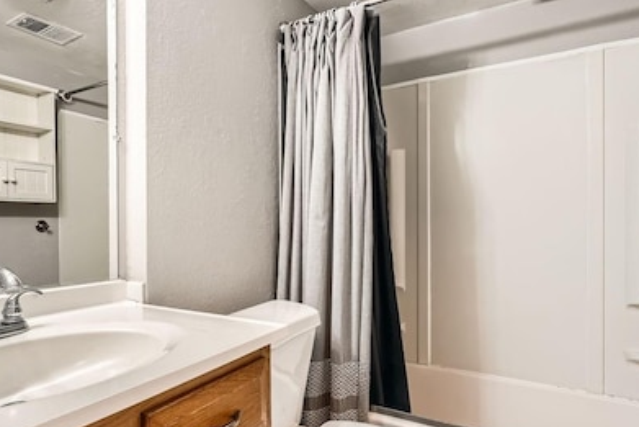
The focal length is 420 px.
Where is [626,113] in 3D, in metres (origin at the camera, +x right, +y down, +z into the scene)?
(1.24, -0.41, 1.90)

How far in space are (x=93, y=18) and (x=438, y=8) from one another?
1622mm

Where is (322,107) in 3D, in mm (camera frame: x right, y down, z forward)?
(-1, -416, 1658)

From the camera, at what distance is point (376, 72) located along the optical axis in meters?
1.75

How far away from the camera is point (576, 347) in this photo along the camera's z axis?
1.95 metres

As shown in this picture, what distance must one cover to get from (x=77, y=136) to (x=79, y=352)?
59 cm

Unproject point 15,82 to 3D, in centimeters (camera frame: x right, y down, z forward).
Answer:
(-76, -33, 96)

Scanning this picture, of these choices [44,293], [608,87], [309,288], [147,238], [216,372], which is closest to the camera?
[216,372]

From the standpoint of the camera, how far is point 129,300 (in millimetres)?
1144

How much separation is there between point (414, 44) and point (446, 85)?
322 millimetres

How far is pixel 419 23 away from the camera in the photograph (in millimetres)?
2279

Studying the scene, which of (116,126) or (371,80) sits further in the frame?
(371,80)

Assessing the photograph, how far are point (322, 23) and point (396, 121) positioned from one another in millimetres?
743

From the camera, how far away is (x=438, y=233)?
2.19m

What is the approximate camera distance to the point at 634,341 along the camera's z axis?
73.7 inches

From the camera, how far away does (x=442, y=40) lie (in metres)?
2.24

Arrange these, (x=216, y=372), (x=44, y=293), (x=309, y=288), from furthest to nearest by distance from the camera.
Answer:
(x=309, y=288), (x=44, y=293), (x=216, y=372)

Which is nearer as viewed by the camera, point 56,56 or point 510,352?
point 56,56

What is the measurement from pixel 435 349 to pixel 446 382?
16 cm

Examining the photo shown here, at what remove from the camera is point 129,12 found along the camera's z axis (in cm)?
117

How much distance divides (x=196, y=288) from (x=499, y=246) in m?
1.44

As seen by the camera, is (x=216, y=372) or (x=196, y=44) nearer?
(x=216, y=372)

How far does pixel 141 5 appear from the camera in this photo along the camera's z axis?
115 centimetres
